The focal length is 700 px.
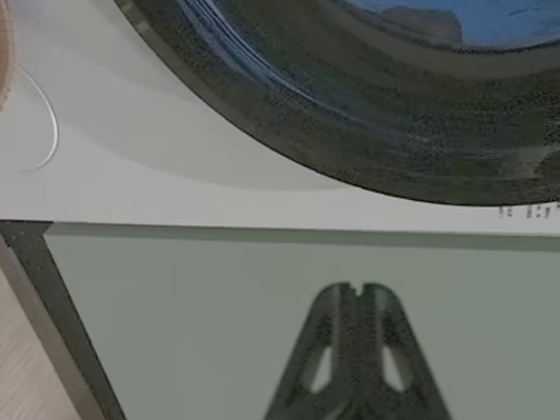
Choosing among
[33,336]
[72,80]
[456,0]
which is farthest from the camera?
[33,336]

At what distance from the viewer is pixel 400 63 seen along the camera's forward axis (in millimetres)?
431

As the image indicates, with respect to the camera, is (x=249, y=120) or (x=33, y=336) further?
(x=33, y=336)

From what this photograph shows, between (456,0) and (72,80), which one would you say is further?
(72,80)

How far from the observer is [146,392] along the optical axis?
0.759 metres

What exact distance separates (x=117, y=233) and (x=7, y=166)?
0.347 ft

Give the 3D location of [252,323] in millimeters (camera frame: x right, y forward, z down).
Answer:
(-24, 642, 104)

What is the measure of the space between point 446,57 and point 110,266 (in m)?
0.370

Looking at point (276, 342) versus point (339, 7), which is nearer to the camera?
point (339, 7)

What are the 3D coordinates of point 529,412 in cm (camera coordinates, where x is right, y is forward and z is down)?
(22.4, 61.2, 18.4)

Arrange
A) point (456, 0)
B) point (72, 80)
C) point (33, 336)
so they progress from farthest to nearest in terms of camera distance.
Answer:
point (33, 336), point (72, 80), point (456, 0)

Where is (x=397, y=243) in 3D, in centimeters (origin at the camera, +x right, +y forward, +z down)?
(9.2, 53.9, 2.7)

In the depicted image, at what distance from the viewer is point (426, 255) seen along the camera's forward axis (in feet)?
1.757

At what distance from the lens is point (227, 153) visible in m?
0.534

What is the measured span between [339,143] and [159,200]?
193 millimetres

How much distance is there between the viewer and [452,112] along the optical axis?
43.0 centimetres

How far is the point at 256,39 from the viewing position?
1.433ft

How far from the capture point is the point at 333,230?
558 mm

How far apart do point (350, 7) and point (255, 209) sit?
0.185m

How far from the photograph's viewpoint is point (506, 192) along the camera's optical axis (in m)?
0.434

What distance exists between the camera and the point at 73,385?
33.44 inches

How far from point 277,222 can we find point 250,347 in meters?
0.159

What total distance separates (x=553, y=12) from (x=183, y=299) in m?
0.404
